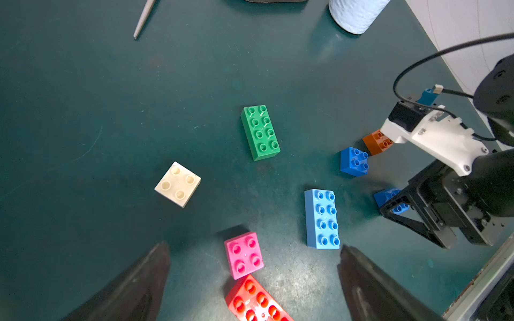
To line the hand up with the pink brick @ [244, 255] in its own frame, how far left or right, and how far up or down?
In the gripper's frame, pointing the fingers straight at the pink brick @ [244, 255] calls for a shift of 1.1 centimeters to the left and 7.1 centimeters down.
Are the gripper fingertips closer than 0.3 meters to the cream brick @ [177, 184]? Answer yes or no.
Yes
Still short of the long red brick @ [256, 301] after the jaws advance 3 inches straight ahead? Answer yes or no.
No
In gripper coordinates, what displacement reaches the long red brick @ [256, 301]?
The fingertips will meet the long red brick @ [256, 301] after a gripper-frame move of 0.1 centimeters to the right, 10.1 centimeters down and 3.0 centimeters forward.
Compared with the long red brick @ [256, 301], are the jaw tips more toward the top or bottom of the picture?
The jaw tips are closer to the top edge than the long red brick @ [256, 301].
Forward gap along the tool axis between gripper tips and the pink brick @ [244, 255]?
I'd say 5.3 centimeters.
